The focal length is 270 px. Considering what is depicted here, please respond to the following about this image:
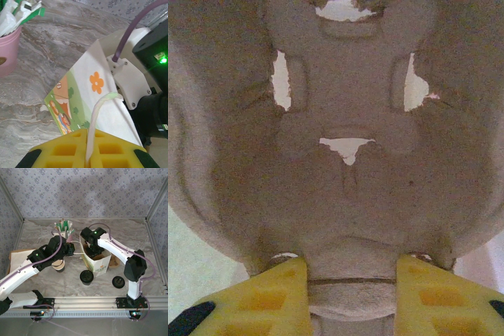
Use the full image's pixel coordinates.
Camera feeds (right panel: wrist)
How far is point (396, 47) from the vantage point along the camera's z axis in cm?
9.5

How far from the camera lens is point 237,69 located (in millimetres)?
79

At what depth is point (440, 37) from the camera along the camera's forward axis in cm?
8.8

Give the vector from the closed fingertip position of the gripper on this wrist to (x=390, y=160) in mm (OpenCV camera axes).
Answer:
(16, -38, 13)

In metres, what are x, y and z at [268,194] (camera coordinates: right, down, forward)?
(-0.023, 0.009, 0.095)

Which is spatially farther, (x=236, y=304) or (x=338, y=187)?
(x=338, y=187)

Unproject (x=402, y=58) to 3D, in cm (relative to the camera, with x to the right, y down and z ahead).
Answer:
(2.4, -3.9, 9.7)

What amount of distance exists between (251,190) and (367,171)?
4.2 centimetres

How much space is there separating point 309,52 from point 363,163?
0.044 m

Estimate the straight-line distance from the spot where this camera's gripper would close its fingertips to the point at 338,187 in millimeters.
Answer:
29

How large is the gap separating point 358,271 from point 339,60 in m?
0.072

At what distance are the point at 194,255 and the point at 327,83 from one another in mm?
220

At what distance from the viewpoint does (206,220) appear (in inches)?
3.10

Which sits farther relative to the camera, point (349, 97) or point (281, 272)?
point (349, 97)

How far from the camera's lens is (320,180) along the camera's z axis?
10.0 cm

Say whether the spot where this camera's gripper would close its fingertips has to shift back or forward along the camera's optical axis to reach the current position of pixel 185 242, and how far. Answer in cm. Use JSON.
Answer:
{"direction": "forward", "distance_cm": 14.9}

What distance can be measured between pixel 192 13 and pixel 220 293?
0.067m

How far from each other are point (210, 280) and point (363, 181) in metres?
0.225

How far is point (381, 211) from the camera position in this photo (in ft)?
0.302

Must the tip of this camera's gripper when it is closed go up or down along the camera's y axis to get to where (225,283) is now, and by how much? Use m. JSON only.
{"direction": "down", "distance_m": 0.072}

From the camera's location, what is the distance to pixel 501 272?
8.33 inches

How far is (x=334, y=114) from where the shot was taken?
105mm

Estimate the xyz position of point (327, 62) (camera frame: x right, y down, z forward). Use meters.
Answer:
(-0.003, -0.037, 0.097)

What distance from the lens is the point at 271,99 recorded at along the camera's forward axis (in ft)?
0.320

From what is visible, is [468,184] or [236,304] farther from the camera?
[468,184]
